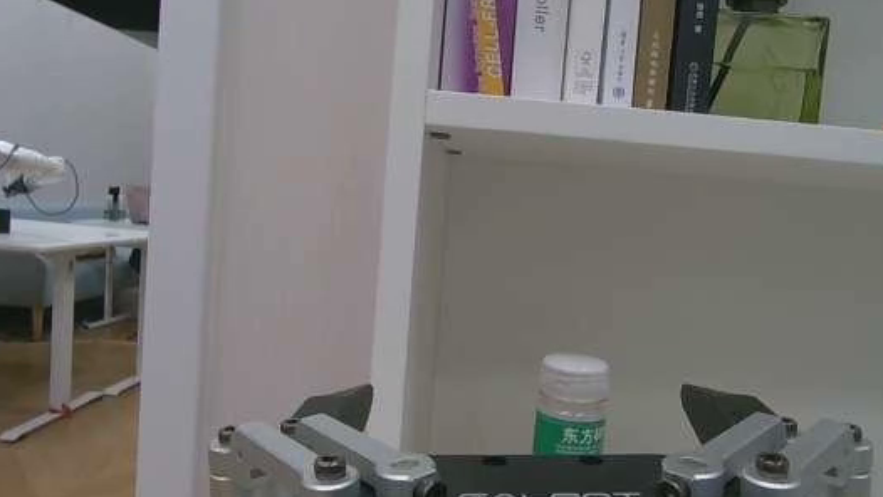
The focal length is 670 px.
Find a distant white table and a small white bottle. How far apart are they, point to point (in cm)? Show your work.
Distant white table: pixel (39, 244), depth ≈ 254.9 cm
Small white bottle: pixel (569, 407), depth ≈ 36.7 cm
Difference in the image plane ≈ 179.3 cm
Depth difference = 254.9 - 36.7 = 218.2 cm
Total distance = √(difference in the image plane² + depth difference²) = √(179.3² + 218.2²) = 282.4 cm
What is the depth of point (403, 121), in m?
0.34
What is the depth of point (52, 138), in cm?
417.1
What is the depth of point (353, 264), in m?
0.59
